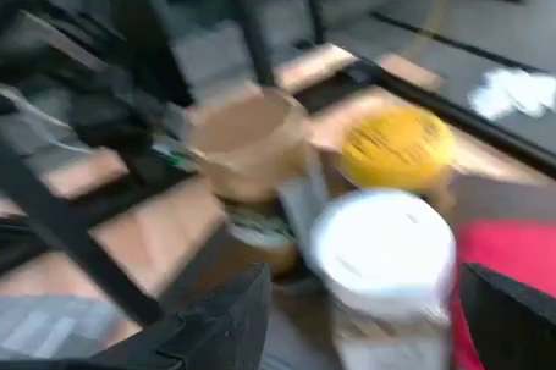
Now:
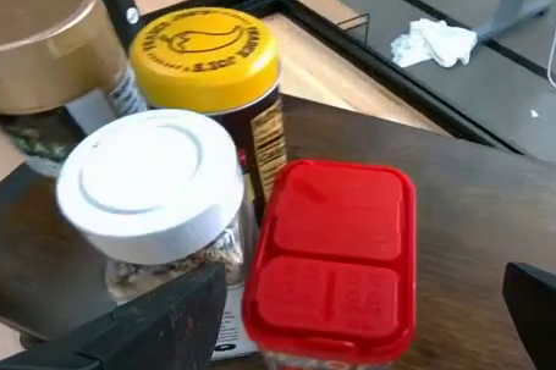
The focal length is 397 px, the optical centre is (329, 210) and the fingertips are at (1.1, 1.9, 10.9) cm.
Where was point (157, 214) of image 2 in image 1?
[405, 280]
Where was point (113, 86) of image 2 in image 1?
[306, 170]
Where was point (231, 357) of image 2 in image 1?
out of view
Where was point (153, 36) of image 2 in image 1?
[359, 137]
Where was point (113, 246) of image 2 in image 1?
[366, 303]
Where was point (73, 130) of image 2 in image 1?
[277, 207]
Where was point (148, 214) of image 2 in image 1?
[393, 278]
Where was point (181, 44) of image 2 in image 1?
[381, 142]
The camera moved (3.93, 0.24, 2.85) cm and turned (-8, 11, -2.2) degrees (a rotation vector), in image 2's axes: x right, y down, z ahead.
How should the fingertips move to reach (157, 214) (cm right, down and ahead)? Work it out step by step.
Match in image 1: (405, 280)
Lens distortion: small
With the camera's turn undone = (405, 280) rotated by (8, -11, 2.2) degrees = (326, 224)
Shift in x = 326 - 157 = 169 px
Pixels from centre = 326 - 329 = -3 px
Depth = (focal length · move right - pixels from centre · move ahead) / shift = (397 · 3.93 - (-3) · 2.85) / 169 = (1560.21 - (-8.55)) / 169 = 1568.76 / 169 = 9.3 cm
Right of the camera = (x - centre x) · depth / focal length = (157 - 329) · 9.3 / 397 = -4.0 cm
Down from the camera = (y - centre y) · depth / focal length = (214 - 210) · 9.3 / 397 = 0.1 cm
From the fingertips = (right, down, depth) - fingertips = (-4.0, 0.1, 9.3) - (1.1, 1.9, 10.9) = (-5.1, -1.8, -1.6) cm
Is that point where the fingertips would close? no
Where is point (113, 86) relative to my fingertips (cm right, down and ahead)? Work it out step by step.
Match in image 1: (306, 170)
Lens distortion: small
With the camera's turn undone = (306, 170) rotated by (8, -11, 2.2) degrees = (229, 108)
Shift in x = 229 - 113 = 116 px
Pixels from centre = 229 - 329 = -100 px
Depth = (focal length · move right - pixels from centre · move ahead) / shift = (397 · 3.93 - (-100) · 2.85) / 116 = (1560.21 - (-285)) / 116 = 1845.21 / 116 = 15.9 cm
Right of the camera ≈ -8.8 cm
Down from the camera ≈ -5.0 cm
From the fingertips = (right, down, depth) - fingertips = (-8.8, -5.0, 15.9) - (1.1, 1.9, 10.9) = (-9.9, -6.9, 5.0) cm
Is that point where the fingertips would close? no
